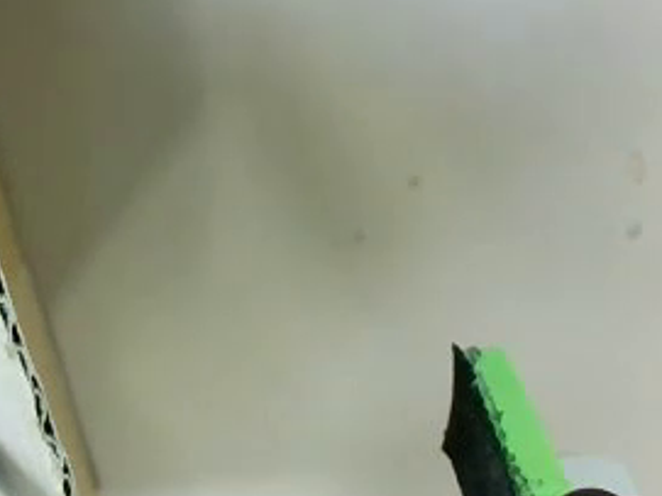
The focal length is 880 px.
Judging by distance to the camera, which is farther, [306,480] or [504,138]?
[306,480]

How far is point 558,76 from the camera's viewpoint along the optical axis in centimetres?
28.2

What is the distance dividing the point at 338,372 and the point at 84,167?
0.116 metres

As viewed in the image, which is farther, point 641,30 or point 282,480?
point 282,480

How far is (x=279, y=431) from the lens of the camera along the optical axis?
1.078 feet

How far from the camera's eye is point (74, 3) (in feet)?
0.887

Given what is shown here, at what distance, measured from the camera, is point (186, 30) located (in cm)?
27.5

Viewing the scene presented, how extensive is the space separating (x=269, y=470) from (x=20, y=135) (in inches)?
6.14

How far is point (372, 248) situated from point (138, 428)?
113 millimetres

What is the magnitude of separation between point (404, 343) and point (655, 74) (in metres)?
0.127

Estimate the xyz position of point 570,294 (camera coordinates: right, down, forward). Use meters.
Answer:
(0.085, 0.017, 0.310)

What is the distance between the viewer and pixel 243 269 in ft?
1.000

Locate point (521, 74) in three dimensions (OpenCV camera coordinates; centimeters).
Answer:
(6.3, -5.5, 28.2)

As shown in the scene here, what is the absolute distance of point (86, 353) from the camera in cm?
31.6

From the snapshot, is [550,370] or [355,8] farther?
[550,370]

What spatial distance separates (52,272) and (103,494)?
0.322 ft

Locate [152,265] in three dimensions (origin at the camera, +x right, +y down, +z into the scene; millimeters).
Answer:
(-61, 6, 303)

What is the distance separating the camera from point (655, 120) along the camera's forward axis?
28.8cm

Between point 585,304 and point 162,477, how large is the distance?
17.2 centimetres

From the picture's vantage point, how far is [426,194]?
29.6 centimetres

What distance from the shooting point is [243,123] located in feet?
0.938
